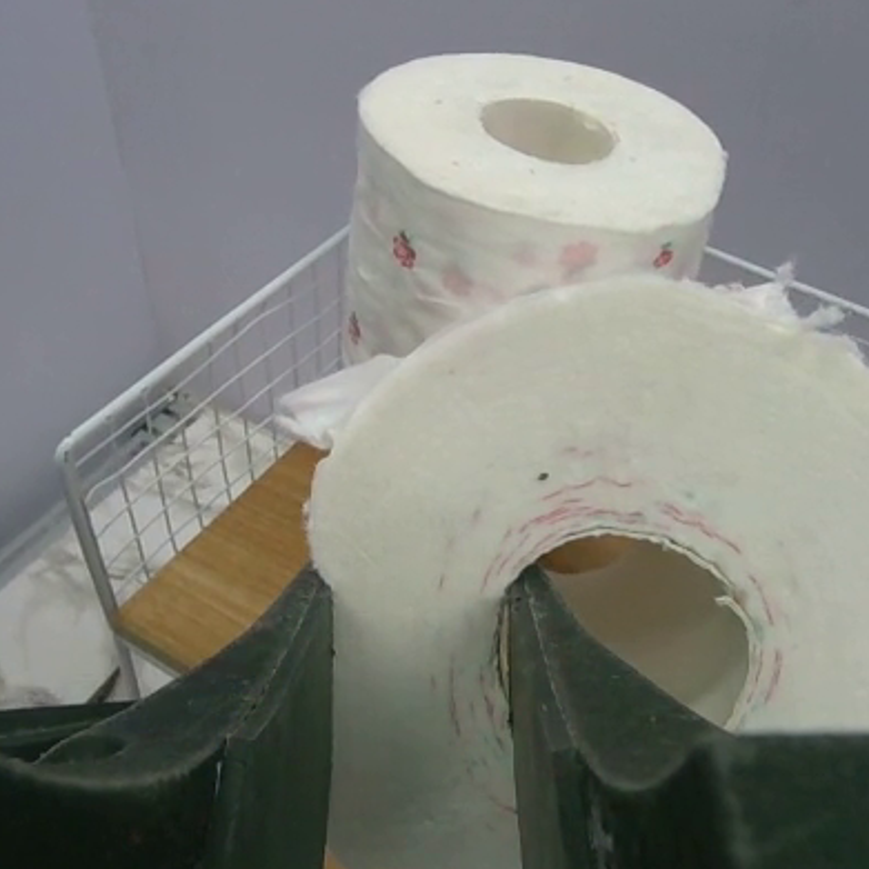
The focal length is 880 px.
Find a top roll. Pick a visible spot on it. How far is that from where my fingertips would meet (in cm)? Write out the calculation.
Where the fingertips would meet: at (430, 582), depth ≈ 14.9 cm
Top roll: at (516, 174), depth ≈ 22.4 cm
Ahead = object depth - fingertip depth = 22.4 - 14.9 = 7.5 cm
Right of the fingertips ≈ 1.9 cm
Down from the fingertips ≈ -9.5 cm
Straight-line distance = sqrt(ahead^2 + right^2 + down^2) = sqrt(7.5^2 + 1.9^2 + (-9.5)^2) = 12.3 cm
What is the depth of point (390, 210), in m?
0.23
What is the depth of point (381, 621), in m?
0.13
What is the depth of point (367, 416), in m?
0.12
